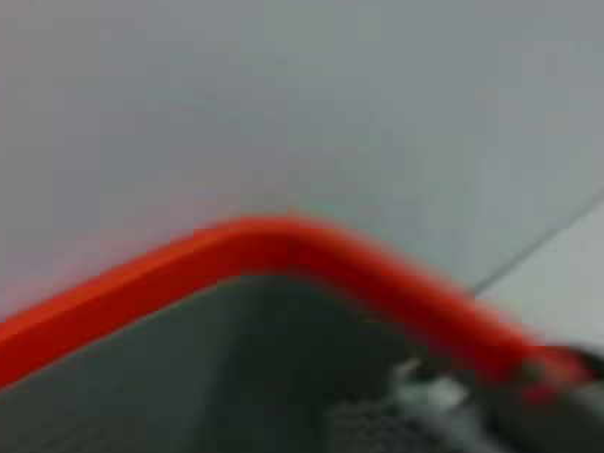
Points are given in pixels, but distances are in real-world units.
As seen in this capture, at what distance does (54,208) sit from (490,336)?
0.514 feet

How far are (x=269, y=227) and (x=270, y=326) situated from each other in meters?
0.048

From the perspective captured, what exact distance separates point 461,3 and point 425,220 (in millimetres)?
128

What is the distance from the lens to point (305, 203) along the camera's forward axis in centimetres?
40.8

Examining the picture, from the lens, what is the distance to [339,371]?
1.234 feet

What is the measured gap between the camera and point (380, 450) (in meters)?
0.386

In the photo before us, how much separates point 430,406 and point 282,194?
110 millimetres

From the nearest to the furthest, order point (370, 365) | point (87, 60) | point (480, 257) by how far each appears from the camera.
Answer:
point (87, 60)
point (370, 365)
point (480, 257)

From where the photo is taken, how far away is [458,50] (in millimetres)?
444

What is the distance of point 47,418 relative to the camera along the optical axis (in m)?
0.336

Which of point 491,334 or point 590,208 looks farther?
point 590,208

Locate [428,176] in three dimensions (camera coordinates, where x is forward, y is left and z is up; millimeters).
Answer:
(480, -68, 27)

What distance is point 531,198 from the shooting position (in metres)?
0.590

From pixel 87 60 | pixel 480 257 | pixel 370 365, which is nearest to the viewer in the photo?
pixel 87 60

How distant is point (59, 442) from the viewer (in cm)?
34.7

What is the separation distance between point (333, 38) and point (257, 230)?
0.286 feet

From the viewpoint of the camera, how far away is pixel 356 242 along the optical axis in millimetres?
349

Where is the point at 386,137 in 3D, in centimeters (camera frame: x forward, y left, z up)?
(43.2, -4.1, 4.3)

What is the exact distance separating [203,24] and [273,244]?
91 mm

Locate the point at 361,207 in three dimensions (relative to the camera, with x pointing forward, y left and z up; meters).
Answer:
(0.446, -0.030, 0.010)

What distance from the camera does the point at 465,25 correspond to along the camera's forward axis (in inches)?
17.29

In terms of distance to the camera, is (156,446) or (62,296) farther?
(156,446)

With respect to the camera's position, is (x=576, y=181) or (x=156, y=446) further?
(x=576, y=181)
